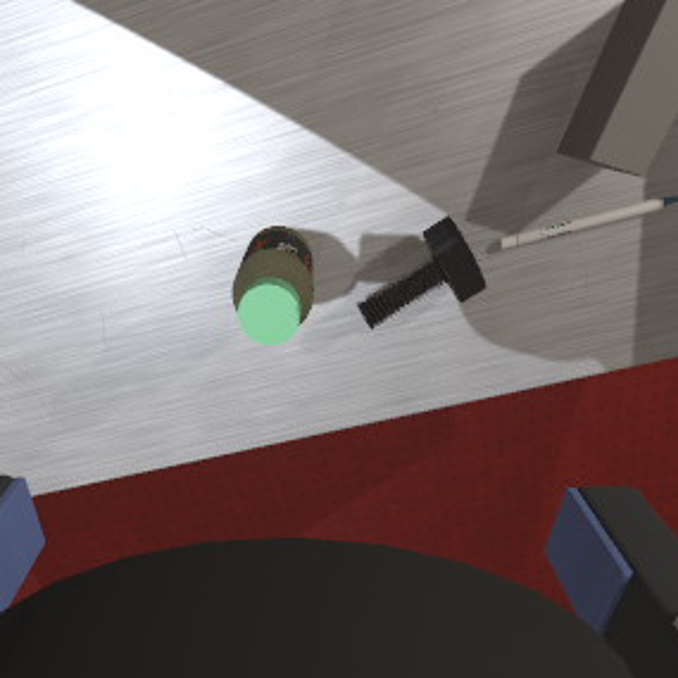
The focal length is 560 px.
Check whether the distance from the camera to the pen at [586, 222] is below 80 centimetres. Yes.
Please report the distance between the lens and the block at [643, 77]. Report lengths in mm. 310 millimetres.
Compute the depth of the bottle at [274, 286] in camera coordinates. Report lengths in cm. 27.1 centimetres.
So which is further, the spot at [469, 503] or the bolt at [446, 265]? The spot at [469, 503].
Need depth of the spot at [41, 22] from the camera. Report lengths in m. 0.328 metres.
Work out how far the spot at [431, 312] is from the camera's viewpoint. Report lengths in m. 0.392 metres.
